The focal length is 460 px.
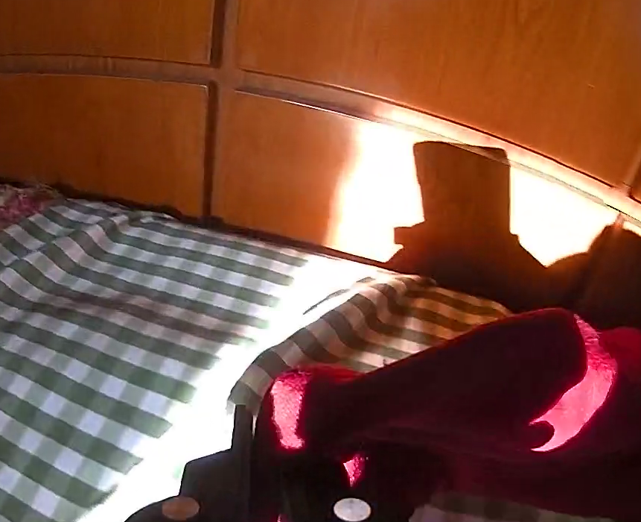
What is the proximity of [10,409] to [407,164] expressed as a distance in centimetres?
35.0

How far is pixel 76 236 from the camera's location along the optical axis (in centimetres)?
37.2

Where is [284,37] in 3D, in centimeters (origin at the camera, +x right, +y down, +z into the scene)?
(-2.3, -17.9, 33.7)

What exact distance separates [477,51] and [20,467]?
41.8 centimetres

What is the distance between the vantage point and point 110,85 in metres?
0.39

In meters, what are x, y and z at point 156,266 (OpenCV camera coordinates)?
(-0.137, 0.003, 0.370)

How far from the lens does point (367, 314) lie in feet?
1.19

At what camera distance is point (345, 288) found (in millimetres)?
392

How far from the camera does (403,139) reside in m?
0.37

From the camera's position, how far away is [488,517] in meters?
0.24

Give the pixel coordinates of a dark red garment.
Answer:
[467, 400]

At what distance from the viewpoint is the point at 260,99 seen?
1.216 ft

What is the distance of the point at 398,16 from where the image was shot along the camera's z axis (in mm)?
312

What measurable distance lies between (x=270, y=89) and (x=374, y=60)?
90 millimetres

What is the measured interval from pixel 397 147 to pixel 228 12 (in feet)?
0.59
